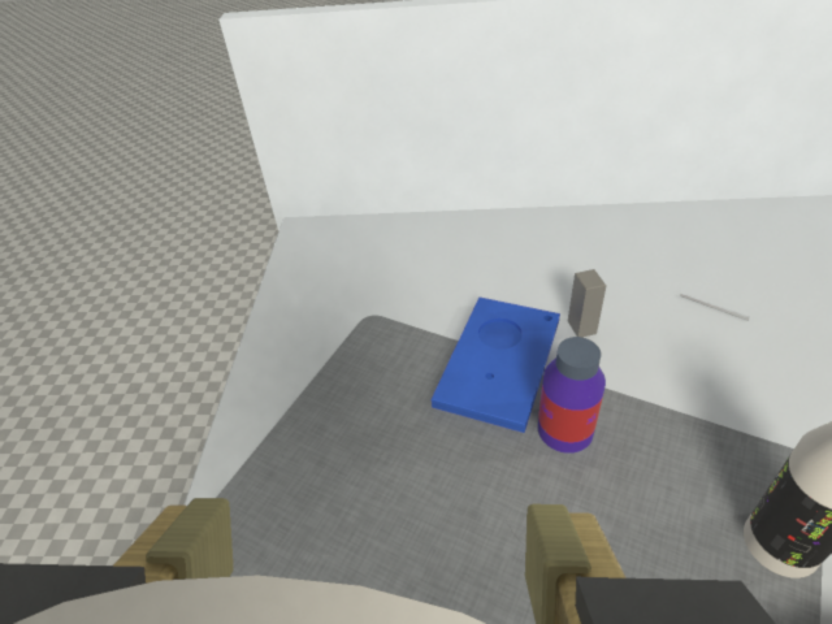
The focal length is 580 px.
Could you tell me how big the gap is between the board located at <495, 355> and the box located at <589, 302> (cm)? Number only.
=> 0.8
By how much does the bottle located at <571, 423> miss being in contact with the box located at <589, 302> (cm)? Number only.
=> 8.4
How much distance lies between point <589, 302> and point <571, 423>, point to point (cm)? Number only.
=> 13.1
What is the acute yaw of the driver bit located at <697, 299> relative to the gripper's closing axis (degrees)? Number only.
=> 36
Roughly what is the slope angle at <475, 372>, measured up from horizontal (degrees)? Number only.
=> 0
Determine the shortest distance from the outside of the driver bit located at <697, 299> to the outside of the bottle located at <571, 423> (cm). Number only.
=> 18.5
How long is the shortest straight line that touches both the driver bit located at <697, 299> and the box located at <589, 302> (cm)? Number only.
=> 10.0
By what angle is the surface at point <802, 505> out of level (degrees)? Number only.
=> 90
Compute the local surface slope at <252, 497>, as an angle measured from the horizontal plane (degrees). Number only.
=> 0
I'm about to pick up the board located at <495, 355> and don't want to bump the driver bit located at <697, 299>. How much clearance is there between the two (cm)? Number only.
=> 12.7
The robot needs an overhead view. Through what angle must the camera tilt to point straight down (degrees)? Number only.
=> 47
